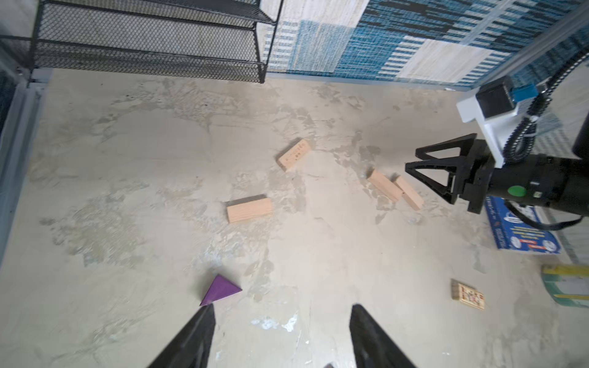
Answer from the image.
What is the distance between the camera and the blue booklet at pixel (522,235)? It's 465 millimeters away.
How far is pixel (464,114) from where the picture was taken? That's 255 millimeters.
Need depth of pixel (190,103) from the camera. That's 406 millimeters.
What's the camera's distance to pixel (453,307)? Roughly 392 millimeters from the viewpoint.
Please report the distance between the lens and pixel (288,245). 355 millimeters or so.
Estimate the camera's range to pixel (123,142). Somewhere near 349 millimeters.
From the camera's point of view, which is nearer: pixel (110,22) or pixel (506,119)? Pixel (506,119), I think.
